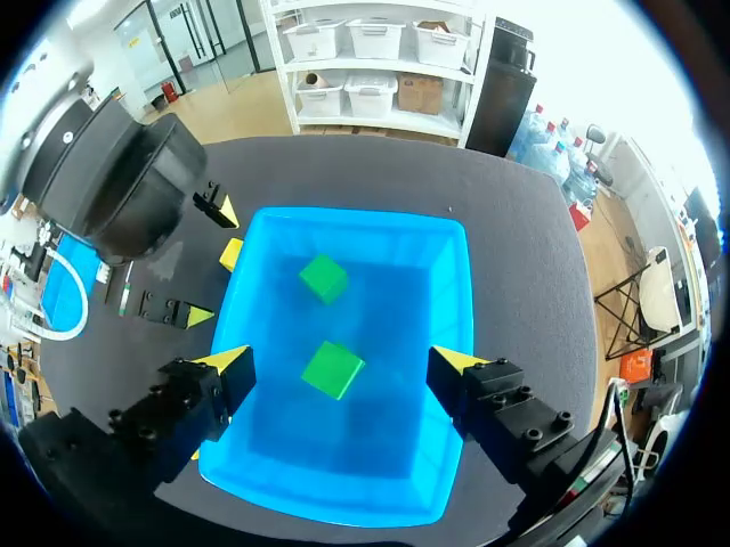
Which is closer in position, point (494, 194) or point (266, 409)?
point (266, 409)

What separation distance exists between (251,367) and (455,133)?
5.096 feet

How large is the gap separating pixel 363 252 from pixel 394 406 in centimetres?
13.8

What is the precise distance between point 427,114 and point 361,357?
1.587 meters

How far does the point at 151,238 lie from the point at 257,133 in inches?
76.28

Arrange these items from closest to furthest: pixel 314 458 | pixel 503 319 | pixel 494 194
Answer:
pixel 314 458
pixel 503 319
pixel 494 194

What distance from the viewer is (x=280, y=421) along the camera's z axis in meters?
0.174

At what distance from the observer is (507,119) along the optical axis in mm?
1007

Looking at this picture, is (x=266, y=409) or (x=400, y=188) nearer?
(x=266, y=409)

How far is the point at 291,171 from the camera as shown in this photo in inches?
12.11

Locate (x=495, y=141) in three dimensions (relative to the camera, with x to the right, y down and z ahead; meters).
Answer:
(0.923, -0.796, 1.187)

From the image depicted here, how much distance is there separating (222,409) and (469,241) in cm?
26.2

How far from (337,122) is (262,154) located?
4.013ft

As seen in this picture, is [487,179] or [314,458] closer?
[314,458]

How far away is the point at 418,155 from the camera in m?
0.307

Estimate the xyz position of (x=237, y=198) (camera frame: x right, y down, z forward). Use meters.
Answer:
(-0.154, -0.092, 0.295)

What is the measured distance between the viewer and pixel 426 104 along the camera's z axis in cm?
120.3

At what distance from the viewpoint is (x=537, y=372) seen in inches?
6.84

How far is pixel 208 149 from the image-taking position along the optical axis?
364 millimetres

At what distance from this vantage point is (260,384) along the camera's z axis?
0.190 meters

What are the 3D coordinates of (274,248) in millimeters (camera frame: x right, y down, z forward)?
(-72, -16, 220)

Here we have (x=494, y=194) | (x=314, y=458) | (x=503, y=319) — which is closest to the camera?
(x=314, y=458)

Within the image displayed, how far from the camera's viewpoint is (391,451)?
15.6 cm
